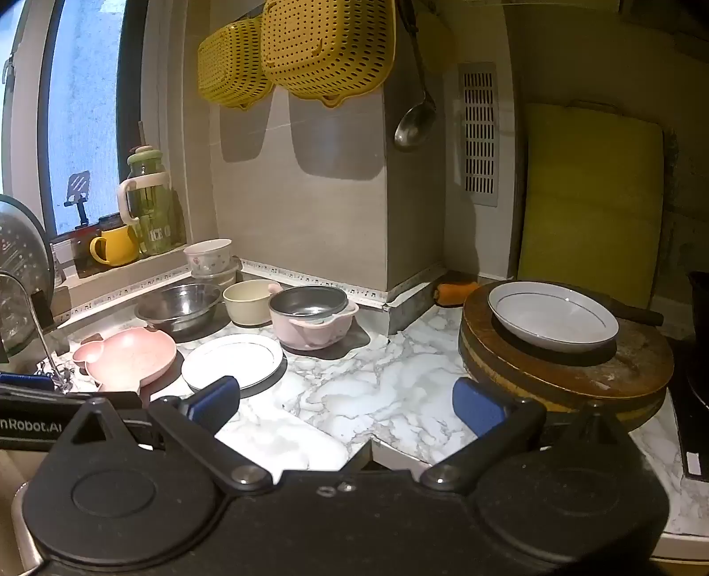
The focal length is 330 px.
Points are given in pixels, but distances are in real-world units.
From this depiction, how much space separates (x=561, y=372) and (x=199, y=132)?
2.771ft

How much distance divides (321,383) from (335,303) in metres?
0.16

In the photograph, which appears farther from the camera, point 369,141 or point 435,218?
point 435,218

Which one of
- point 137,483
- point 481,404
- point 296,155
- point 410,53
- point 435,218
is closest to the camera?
point 137,483

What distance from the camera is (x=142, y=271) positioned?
0.63 meters

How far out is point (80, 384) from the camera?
1.295 feet

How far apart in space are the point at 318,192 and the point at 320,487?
1.763 ft

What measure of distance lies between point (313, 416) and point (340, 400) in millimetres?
42

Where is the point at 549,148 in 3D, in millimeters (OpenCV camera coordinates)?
(406, -294, 559)

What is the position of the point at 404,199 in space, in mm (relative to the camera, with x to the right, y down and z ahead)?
(82, -144, 522)

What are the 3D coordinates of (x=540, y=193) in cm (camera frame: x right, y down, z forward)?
(39.2, -20.3, 59.9)

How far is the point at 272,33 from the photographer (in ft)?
1.24

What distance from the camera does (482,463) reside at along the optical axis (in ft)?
0.19

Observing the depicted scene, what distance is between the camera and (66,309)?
0.49m

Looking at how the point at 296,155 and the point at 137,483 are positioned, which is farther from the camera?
the point at 296,155

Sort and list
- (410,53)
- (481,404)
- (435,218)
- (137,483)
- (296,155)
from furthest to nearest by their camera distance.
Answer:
(435,218) → (296,155) → (410,53) → (481,404) → (137,483)

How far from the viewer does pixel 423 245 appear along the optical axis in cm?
61.2

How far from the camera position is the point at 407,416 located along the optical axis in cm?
36.7

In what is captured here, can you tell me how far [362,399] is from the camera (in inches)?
15.70

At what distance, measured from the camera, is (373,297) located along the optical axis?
21.51 inches

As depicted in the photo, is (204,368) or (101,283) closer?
(204,368)

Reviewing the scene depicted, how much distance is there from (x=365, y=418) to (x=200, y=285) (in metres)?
0.48

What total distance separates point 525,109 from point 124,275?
3.069 ft
